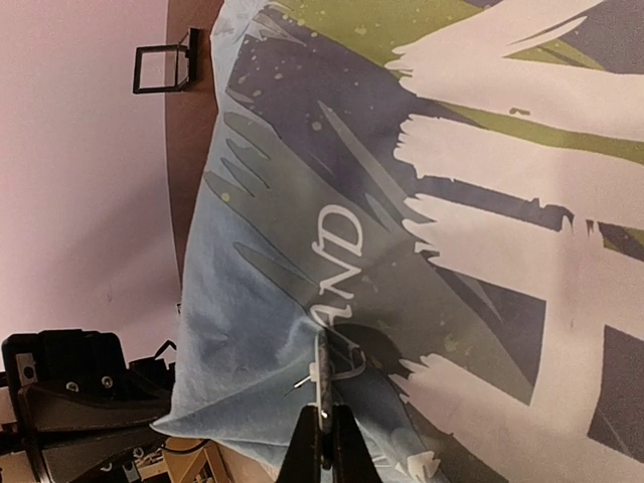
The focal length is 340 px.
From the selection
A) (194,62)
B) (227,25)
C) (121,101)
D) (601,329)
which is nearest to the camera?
(601,329)

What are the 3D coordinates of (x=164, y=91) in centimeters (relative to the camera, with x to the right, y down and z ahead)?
(-22.7, -20.6, 41.0)

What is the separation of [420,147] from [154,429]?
0.13 metres

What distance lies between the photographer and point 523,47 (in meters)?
0.08

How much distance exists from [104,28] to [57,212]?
1.193ft

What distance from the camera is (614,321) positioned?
67 mm

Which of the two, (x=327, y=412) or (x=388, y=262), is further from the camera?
(x=388, y=262)

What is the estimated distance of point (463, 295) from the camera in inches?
3.88

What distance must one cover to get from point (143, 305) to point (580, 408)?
2.197ft

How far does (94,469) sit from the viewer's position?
0.09 m

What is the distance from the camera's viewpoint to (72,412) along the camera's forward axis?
0.10m

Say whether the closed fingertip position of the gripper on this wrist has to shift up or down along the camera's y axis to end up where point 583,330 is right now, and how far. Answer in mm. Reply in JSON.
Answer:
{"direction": "up", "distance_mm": 30}

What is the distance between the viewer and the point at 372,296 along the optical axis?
0.368 ft

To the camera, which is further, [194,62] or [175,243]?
[175,243]

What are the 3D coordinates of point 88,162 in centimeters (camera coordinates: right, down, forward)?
(-42.8, -13.7, 49.8)

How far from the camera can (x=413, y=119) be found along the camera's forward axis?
106mm

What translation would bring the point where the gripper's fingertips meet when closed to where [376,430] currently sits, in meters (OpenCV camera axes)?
(0.016, 0.012, 0.013)

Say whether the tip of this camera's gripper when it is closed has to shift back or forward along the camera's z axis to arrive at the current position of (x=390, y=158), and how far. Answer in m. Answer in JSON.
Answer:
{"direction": "forward", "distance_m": 0.018}

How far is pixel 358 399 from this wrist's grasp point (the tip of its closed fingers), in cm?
1.8

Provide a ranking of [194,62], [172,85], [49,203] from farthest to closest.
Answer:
[49,203] → [172,85] → [194,62]

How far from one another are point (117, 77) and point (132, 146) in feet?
0.47

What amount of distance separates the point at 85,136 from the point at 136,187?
14.2 cm

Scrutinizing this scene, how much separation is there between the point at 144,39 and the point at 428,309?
70.5cm

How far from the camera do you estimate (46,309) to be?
18.62 inches

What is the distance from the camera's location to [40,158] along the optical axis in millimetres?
448

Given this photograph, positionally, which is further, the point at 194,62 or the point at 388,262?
the point at 194,62

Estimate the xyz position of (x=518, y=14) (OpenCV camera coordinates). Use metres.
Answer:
(0.062, -0.072, 0.081)
